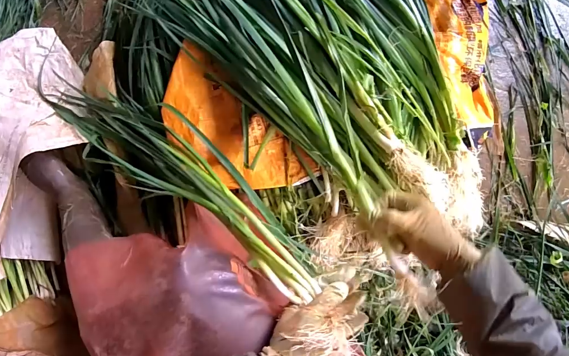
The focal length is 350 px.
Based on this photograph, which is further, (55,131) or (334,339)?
(55,131)

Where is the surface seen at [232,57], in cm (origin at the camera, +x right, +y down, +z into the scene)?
(-9.1, -21.1, 57.2)

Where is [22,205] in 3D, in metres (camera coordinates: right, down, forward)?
(-0.655, 0.044, 0.674)

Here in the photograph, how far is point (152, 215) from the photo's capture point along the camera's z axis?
2.167ft

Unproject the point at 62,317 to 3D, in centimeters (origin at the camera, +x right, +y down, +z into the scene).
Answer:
(-53.5, 30.8, 64.2)

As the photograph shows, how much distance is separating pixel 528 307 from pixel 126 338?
482 mm

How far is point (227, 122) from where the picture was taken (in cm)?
60.0

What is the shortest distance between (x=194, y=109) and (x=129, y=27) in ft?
1.117

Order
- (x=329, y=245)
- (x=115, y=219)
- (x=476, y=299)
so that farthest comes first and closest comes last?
(x=115, y=219), (x=329, y=245), (x=476, y=299)

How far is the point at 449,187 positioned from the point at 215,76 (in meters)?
0.468

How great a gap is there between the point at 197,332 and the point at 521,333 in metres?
0.365

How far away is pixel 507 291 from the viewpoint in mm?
308

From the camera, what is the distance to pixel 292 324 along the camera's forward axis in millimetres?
339

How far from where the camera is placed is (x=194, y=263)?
0.377m

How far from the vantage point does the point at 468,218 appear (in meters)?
0.670

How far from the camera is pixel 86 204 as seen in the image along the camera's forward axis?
0.609 metres

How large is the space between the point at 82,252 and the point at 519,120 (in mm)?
1077

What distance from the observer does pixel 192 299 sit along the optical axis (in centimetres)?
35.1

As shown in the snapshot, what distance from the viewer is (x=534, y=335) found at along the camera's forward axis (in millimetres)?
274

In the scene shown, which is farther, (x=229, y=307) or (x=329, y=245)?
(x=329, y=245)

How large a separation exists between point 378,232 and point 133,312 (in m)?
0.301

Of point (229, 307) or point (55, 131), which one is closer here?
point (229, 307)

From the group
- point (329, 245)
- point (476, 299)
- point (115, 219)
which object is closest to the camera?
point (476, 299)
